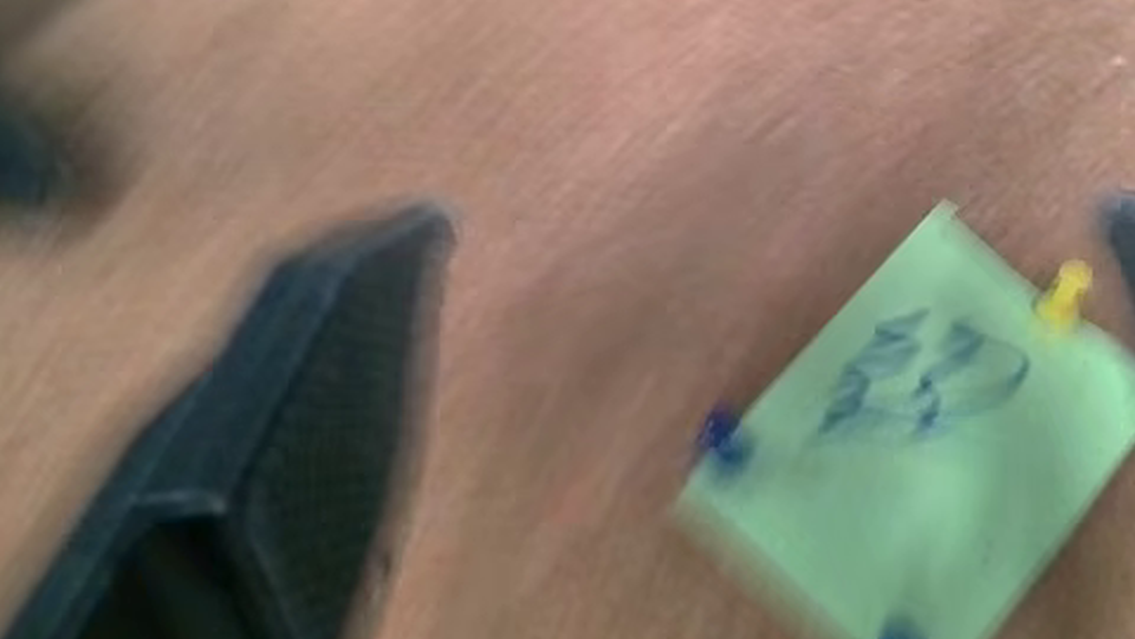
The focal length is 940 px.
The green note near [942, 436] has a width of five centimetres.
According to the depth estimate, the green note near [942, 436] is sixteen centimetres from the camera.
